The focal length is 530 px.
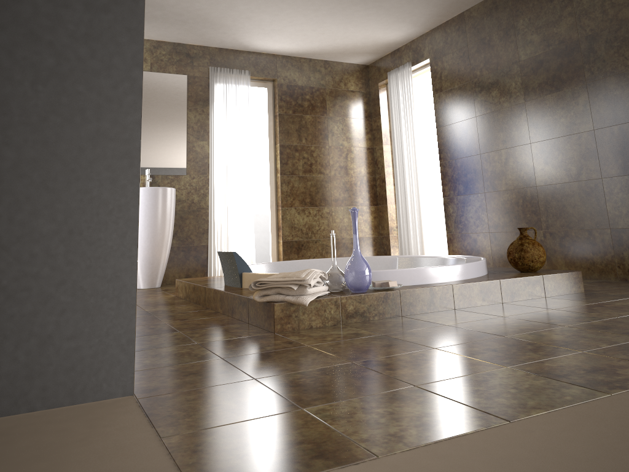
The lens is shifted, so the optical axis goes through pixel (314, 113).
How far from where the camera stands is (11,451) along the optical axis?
43.4 inches

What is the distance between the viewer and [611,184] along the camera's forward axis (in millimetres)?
3775

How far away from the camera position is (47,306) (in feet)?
4.67

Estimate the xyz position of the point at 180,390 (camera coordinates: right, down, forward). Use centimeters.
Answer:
(-37, 77, 149)

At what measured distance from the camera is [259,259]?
8268 mm

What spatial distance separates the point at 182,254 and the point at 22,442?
4252 millimetres

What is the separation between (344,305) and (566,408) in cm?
136

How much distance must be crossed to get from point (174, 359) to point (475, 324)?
4.14 ft

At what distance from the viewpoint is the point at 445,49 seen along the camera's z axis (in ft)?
18.0

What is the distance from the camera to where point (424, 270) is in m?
2.86

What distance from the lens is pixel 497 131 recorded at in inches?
188

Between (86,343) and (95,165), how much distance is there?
0.49 meters

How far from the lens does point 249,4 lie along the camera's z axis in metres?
4.89

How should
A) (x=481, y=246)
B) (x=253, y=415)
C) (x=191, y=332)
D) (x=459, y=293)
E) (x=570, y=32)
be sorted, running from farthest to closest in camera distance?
(x=481, y=246)
(x=570, y=32)
(x=459, y=293)
(x=191, y=332)
(x=253, y=415)

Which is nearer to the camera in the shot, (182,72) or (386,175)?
(182,72)

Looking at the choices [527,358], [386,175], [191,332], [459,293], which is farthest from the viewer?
[386,175]

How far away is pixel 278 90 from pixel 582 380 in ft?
16.4

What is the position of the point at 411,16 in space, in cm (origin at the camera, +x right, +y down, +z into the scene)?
(97, -97, 534)

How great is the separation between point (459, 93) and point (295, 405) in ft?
14.1

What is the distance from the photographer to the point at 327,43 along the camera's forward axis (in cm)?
597

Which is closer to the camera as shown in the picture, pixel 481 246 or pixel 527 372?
pixel 527 372

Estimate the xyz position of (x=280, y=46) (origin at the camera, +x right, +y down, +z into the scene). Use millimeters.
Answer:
(-385, -762, 6002)

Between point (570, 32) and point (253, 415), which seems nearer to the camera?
point (253, 415)
